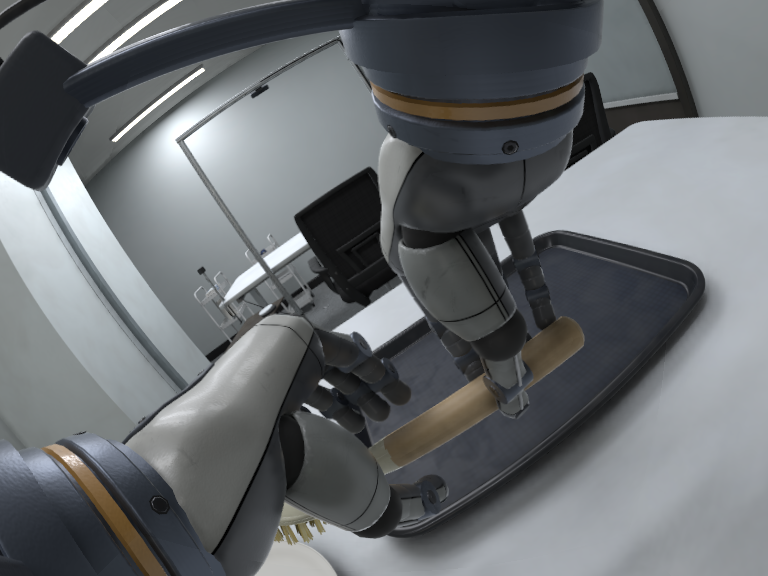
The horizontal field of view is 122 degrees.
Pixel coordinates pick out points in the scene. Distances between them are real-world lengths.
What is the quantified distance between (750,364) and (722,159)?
45.6 cm

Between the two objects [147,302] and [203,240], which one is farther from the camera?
[203,240]

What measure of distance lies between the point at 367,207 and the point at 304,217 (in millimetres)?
290

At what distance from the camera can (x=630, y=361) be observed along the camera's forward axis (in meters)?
0.271

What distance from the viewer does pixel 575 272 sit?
0.428m

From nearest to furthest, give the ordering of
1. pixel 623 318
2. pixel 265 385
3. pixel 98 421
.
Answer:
pixel 265 385 < pixel 623 318 < pixel 98 421

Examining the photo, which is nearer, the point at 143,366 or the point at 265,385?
the point at 265,385

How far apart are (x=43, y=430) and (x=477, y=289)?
2334mm

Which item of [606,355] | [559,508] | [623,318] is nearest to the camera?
[559,508]

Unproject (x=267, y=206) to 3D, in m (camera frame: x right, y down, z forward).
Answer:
(-1.281, -0.896, 3.768)

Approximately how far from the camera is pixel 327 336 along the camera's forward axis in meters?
0.152

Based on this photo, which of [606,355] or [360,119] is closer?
[606,355]

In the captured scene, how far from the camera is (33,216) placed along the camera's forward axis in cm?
127.7

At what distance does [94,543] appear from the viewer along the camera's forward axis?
0.033 m

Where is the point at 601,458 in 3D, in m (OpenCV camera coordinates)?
(0.166, 0.130, 0.220)

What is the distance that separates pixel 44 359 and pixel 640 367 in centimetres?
208.9

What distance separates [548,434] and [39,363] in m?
2.048

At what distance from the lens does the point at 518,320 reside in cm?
12.3

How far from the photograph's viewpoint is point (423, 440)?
0.571 feet

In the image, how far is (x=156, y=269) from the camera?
3.623 metres

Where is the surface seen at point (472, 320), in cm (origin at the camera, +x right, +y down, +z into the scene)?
(3.0, 1.1, 12.0)

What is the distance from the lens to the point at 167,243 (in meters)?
3.586

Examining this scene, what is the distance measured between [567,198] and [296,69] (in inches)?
150.44
